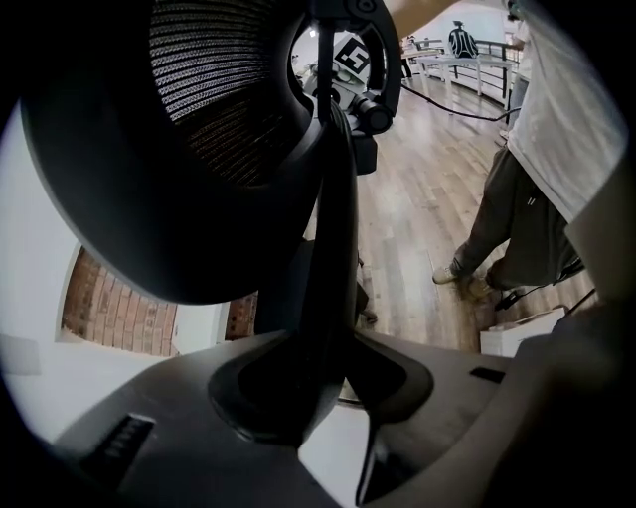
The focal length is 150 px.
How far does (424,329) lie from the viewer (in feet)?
2.499

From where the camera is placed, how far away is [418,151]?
130.4cm

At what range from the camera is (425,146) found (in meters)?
1.285

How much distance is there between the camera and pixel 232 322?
1109mm

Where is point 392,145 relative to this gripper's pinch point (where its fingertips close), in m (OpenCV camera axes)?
(0.887, -1.424, 1.426)

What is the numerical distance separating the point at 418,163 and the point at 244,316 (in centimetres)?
227.6

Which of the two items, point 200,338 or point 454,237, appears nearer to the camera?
point 200,338

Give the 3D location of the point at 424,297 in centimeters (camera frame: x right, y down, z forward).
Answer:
(67.4, 28.0, 83.9)

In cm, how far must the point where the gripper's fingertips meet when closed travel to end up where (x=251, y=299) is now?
145.8

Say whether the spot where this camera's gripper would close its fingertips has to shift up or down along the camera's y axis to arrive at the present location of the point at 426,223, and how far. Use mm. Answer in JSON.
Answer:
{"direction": "up", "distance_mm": 289}

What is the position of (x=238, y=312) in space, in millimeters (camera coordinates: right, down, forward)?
(-735, 518, 1189)

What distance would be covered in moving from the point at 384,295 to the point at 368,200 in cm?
89.3

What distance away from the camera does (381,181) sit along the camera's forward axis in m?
1.392

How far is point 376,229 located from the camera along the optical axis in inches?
47.60

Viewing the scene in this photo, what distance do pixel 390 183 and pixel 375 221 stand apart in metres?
0.481

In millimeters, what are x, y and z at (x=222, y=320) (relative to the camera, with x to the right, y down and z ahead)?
(-391, 266, 504)

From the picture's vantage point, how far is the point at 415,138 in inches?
55.03

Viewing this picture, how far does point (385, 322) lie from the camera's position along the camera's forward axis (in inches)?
35.44

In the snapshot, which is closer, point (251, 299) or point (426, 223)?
point (426, 223)

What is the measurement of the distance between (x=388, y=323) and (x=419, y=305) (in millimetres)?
240

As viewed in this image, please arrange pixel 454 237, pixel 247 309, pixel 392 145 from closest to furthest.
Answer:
pixel 454 237 → pixel 247 309 → pixel 392 145

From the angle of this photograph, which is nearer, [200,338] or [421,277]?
[200,338]

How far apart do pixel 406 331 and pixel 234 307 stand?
1.364 m

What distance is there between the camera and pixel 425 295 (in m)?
0.840

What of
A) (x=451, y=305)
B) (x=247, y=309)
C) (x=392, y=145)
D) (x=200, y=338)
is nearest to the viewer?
(x=200, y=338)

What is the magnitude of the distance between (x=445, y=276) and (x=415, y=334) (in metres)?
0.427

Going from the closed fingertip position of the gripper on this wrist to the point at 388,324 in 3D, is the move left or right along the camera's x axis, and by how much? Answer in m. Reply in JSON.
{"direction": "right", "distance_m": 0.435}
